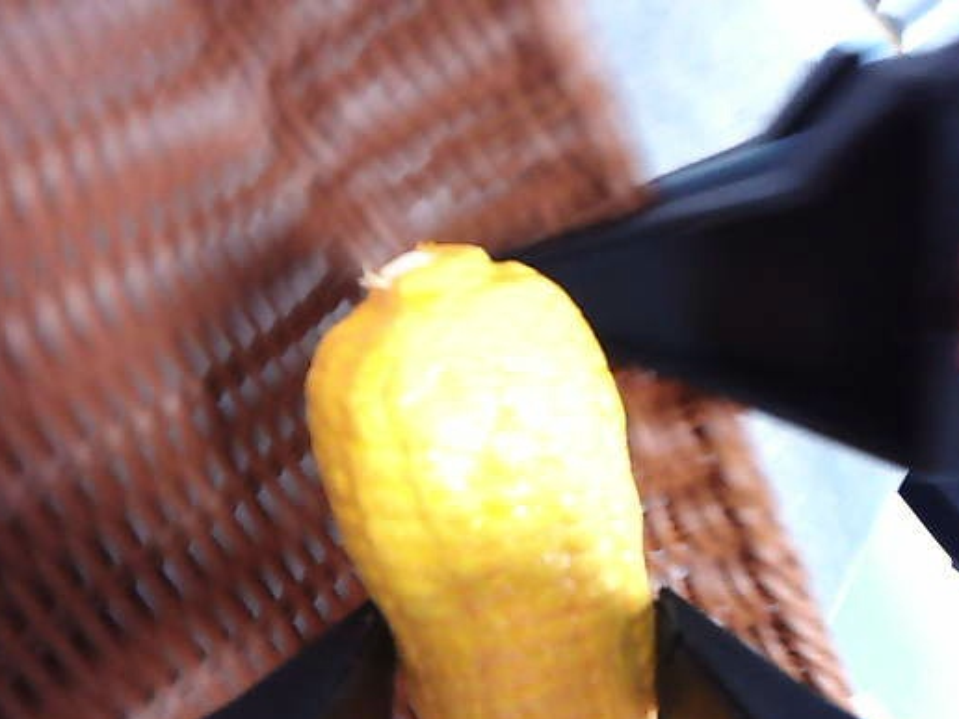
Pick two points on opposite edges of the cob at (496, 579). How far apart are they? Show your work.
Real size: about 5.2 cm
Opposite edges: (375, 600), (644, 554)
Size in the image = sqrt((644 - 375)^2 + (600 - 554)^2) = 273 px
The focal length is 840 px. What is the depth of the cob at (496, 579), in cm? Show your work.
Depth = focal length * real size / size in the image = 840 * 5.2 / 273 = 16.0 cm
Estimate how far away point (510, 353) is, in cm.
14.3
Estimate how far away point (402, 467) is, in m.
0.14
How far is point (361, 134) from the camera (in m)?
0.23
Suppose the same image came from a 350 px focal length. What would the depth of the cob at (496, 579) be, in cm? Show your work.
Depth = focal length * real size / size in the image = 350 * 5.2 / 273 = 6.7 cm
